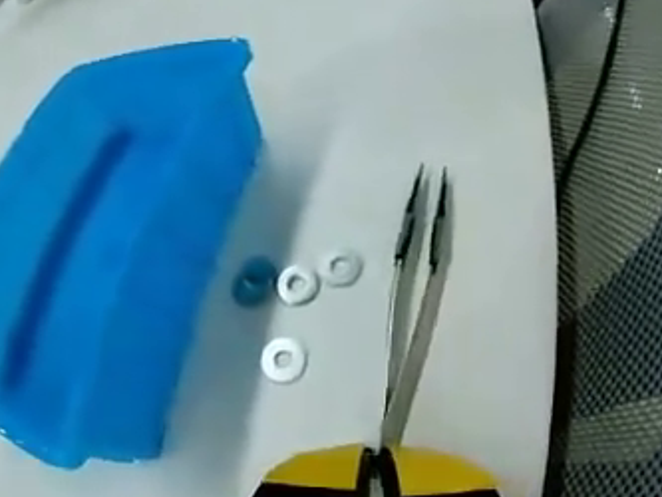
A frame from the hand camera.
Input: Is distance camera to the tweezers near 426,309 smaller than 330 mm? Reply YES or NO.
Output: YES
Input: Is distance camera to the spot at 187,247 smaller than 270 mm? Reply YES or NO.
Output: YES
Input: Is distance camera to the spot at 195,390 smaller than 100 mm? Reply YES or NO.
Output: NO
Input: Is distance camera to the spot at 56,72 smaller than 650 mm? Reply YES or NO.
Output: YES
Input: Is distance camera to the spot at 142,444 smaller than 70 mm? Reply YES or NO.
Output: NO
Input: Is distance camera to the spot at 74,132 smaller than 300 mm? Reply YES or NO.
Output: YES
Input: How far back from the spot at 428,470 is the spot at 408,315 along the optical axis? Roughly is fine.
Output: 56 mm
